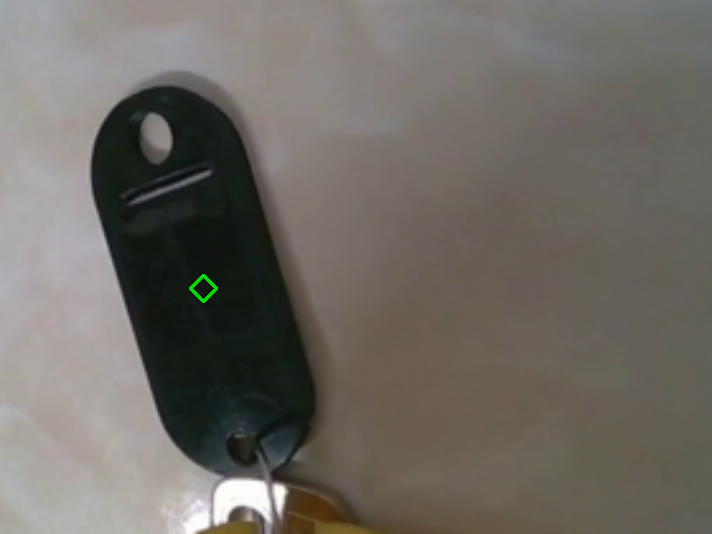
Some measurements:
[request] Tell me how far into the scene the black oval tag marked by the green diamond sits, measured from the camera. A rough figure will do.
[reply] 9 centimetres
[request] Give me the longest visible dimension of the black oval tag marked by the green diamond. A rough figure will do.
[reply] 5 centimetres
